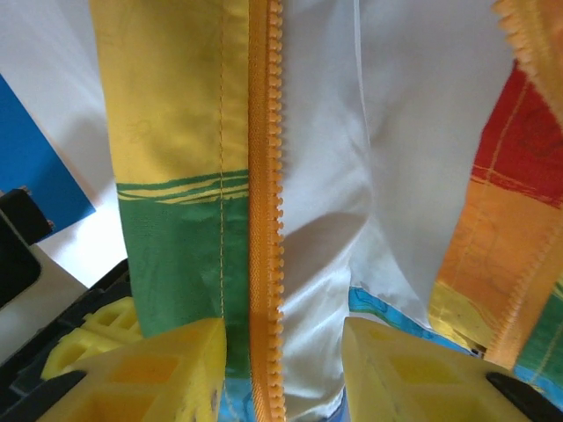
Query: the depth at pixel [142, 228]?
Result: 99 mm from the camera.
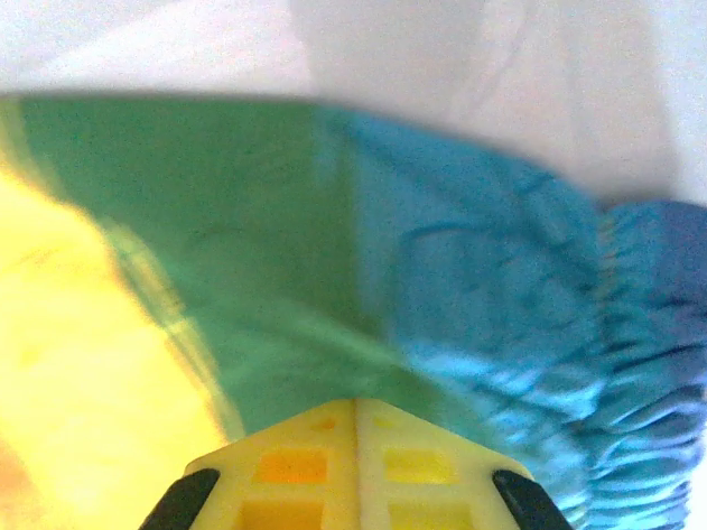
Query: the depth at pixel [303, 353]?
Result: 96 mm from the camera.
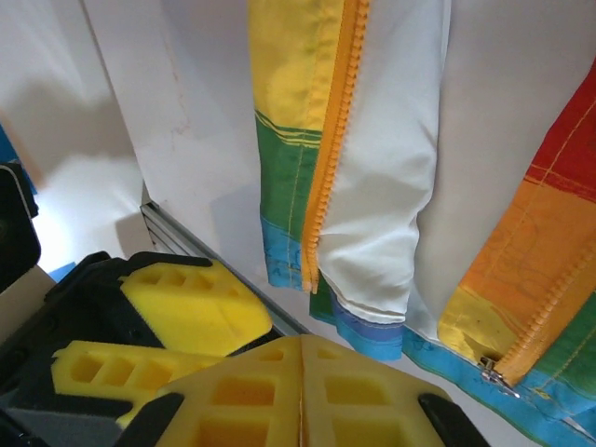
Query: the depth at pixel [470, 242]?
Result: 154 mm from the camera.
